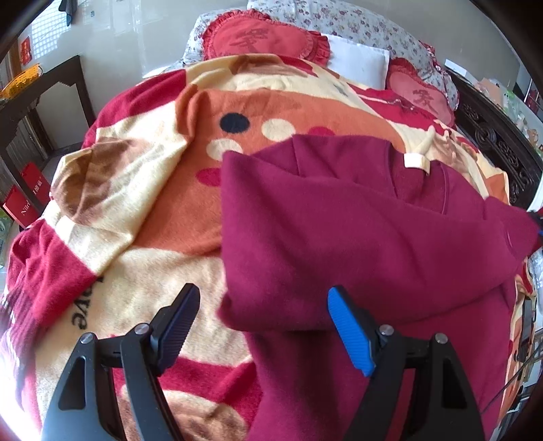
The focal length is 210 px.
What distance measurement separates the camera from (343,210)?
0.155m

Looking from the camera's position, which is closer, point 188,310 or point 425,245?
point 188,310

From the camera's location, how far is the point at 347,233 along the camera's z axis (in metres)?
0.147

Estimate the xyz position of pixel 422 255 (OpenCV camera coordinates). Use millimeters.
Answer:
(145, 22, 147)

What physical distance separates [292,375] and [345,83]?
52.9cm

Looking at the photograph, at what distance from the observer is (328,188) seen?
16.0cm

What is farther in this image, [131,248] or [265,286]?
[131,248]

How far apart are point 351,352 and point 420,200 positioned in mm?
205

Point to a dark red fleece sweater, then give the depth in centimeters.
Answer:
(356,230), 15.0 centimeters

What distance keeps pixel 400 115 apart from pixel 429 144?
10.4 centimetres

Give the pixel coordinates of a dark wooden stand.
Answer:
(53, 75)

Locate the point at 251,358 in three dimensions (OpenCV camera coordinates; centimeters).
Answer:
(-0.7, 8.4, 12.0)

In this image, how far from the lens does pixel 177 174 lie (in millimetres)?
182

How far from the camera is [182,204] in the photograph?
0.170 meters

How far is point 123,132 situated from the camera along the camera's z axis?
0.215m

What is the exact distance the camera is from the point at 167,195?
0.170m

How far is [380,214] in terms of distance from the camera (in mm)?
158

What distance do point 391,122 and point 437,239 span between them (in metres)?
0.193

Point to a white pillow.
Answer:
(359, 62)

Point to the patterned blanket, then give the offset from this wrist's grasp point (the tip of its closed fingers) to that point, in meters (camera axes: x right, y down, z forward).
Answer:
(163, 190), offset (-0.090, -0.073, 0.041)

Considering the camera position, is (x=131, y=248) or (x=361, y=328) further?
(x=131, y=248)
